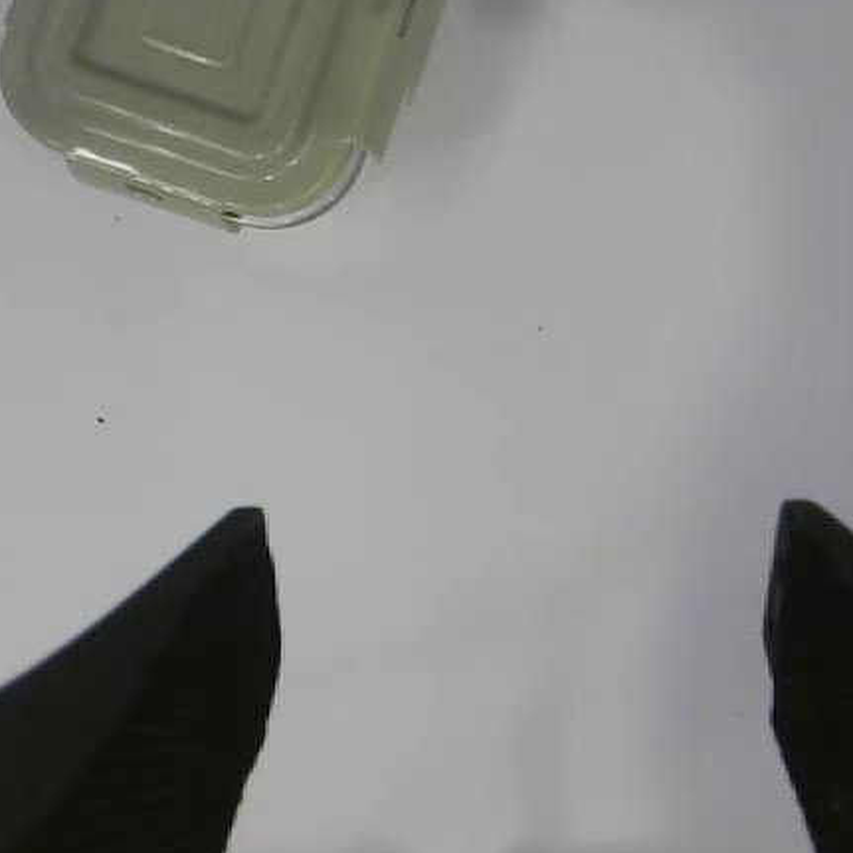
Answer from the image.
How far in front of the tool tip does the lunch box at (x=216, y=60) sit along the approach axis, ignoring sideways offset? Roughly 6.9 inches.
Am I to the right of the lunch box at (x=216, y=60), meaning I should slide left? Yes.
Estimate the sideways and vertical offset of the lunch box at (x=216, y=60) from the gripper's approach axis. Left 3.0 inches, then up 1.6 inches.
